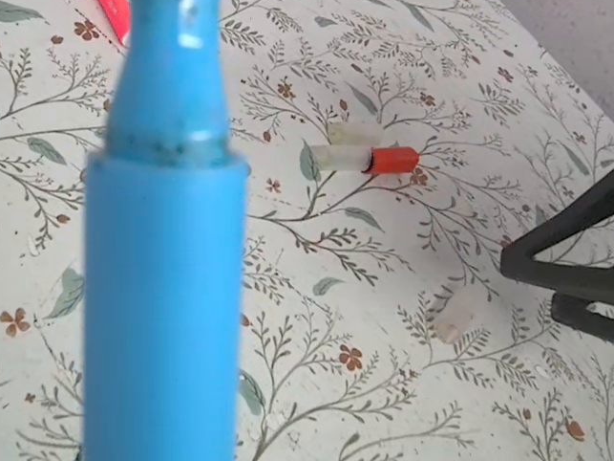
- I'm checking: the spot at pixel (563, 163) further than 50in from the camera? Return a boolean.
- false
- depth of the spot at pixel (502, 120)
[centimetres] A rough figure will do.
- The camera is 58cm from the spot at pixel (502, 120).
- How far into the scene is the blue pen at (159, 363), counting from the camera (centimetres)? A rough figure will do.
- Roughly 6cm.
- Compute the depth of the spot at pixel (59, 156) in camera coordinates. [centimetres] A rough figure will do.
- The camera is 32cm from the spot at pixel (59, 156).
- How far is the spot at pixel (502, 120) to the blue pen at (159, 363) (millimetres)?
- Close to 556mm.
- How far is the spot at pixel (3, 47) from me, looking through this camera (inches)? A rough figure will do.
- The camera is 13in from the spot at pixel (3, 47).
